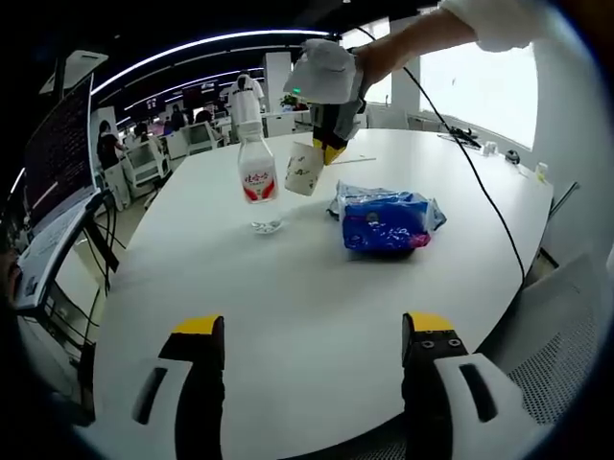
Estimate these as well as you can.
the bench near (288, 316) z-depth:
206 millimeters.
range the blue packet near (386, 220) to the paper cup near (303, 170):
148 millimeters.
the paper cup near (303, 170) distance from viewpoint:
311 millimeters.
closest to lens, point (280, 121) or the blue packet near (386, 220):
The blue packet near (386, 220).
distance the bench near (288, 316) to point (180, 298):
152 millimeters.
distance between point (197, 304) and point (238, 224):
174 millimeters.
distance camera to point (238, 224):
354 millimeters.
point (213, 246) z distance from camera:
305 millimeters.
